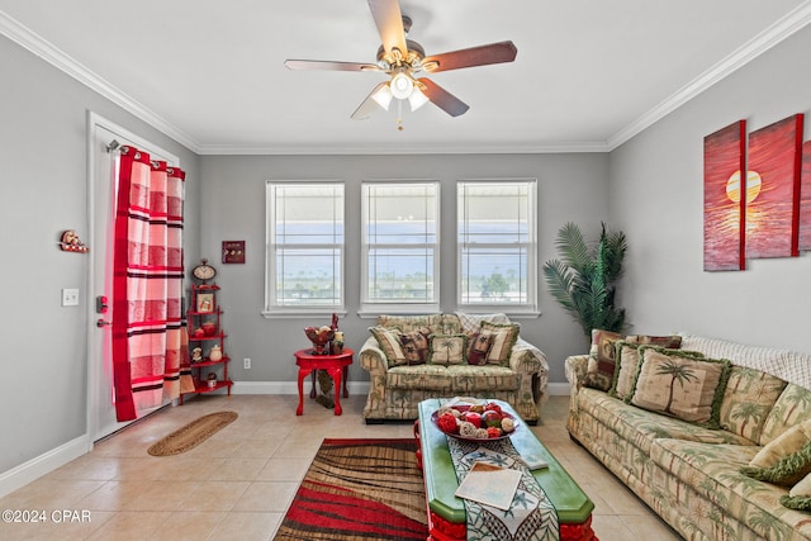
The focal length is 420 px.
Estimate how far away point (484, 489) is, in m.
1.718
